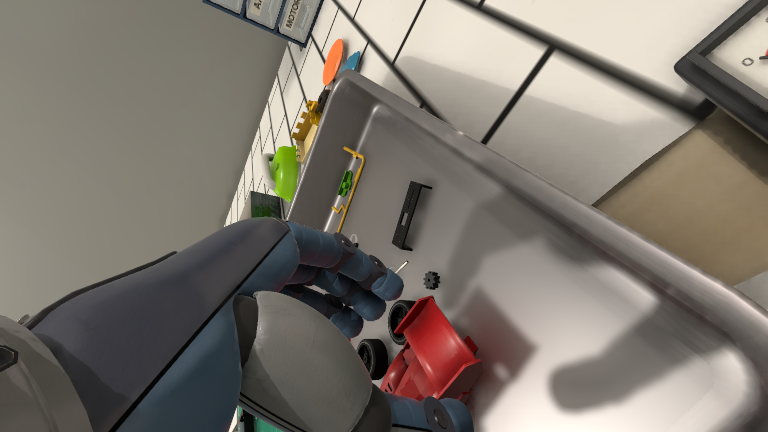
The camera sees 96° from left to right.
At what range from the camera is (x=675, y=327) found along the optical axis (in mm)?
104

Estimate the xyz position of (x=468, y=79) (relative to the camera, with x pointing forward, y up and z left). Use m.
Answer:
(0.207, 0.081, -0.050)

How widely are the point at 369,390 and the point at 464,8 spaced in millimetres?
229

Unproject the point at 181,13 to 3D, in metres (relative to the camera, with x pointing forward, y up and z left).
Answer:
(0.632, 0.367, 0.367)

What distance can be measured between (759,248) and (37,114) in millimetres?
1006

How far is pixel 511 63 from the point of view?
18.0cm

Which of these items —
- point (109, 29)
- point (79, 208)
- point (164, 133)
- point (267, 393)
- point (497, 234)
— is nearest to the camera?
point (267, 393)

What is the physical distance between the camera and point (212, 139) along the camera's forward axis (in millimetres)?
819

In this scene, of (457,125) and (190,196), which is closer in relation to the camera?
(457,125)

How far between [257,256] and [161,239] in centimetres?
108.4

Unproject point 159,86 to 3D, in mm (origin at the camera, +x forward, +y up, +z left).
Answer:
(709, 263, 457)

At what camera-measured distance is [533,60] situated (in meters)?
0.169

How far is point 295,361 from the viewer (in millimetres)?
74

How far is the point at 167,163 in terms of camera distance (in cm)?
83.3

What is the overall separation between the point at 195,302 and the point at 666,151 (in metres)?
0.144

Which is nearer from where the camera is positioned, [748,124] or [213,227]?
[748,124]

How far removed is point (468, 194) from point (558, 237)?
0.057 m

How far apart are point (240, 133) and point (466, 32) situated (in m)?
0.730

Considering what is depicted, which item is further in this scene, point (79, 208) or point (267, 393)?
point (79, 208)

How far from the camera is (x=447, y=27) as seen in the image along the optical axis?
0.769 feet

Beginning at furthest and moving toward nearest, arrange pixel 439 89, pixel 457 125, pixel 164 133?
pixel 164 133 > pixel 439 89 > pixel 457 125

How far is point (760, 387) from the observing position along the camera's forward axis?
0.285 ft

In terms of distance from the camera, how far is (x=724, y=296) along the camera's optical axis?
0.069 metres
